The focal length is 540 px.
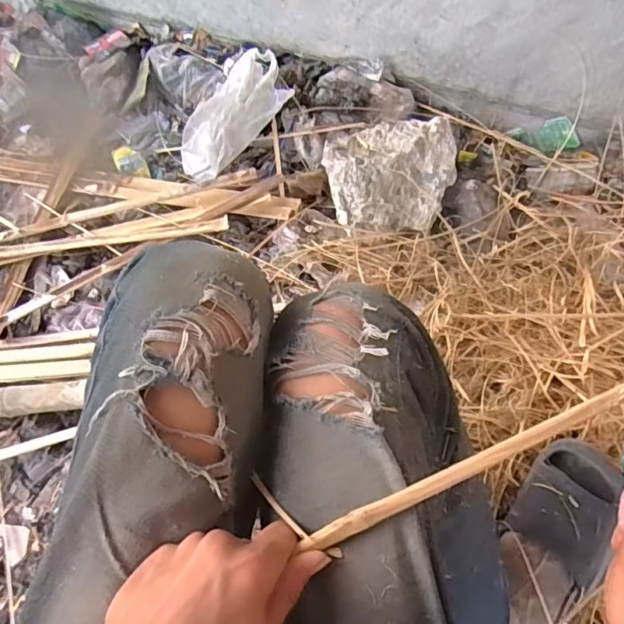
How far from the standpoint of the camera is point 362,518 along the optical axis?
0.335 metres

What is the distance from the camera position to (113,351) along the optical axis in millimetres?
363

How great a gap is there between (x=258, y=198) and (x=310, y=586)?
2.282 feet

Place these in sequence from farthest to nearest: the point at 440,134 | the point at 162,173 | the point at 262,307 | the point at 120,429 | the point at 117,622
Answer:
the point at 162,173 > the point at 440,134 > the point at 262,307 > the point at 120,429 > the point at 117,622

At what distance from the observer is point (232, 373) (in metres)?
0.358

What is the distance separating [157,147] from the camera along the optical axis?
1.040m

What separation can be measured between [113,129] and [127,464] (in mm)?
881

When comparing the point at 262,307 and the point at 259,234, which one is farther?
the point at 259,234

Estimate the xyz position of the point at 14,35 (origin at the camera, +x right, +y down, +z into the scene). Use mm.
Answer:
(-637, -592, 1154)

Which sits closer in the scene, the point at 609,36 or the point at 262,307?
the point at 262,307

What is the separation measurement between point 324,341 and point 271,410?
0.065 metres

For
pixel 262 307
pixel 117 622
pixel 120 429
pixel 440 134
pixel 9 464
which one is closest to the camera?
pixel 117 622

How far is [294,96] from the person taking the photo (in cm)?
96.9

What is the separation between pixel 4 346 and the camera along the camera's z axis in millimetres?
846

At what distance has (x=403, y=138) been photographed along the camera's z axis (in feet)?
2.947

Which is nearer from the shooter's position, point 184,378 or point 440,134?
point 184,378

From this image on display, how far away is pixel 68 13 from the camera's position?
3.761 ft

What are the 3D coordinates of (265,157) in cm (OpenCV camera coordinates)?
(-8.8, -29.4, 102.5)

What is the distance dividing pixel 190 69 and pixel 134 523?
96.3 centimetres

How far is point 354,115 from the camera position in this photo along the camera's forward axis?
1.015 m

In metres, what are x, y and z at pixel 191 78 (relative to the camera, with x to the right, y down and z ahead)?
(-0.241, -0.465, 1.071)

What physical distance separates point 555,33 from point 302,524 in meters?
0.863

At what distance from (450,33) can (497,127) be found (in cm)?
20.3
